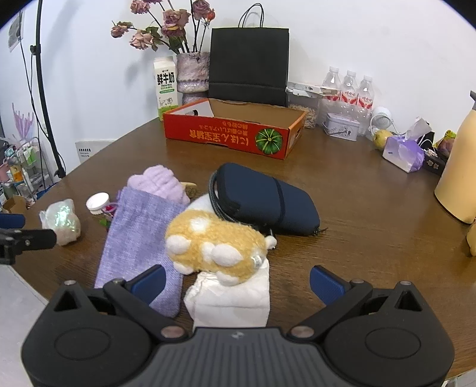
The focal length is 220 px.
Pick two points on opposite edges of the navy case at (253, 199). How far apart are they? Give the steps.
Actual size ≈ 14.5 cm
Edges: (208, 183), (320, 224)
Size in pixels = √((320 - 208)² + (224 - 183)²) = 119 px
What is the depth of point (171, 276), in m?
0.217
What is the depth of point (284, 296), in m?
0.212
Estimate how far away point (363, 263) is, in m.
0.243
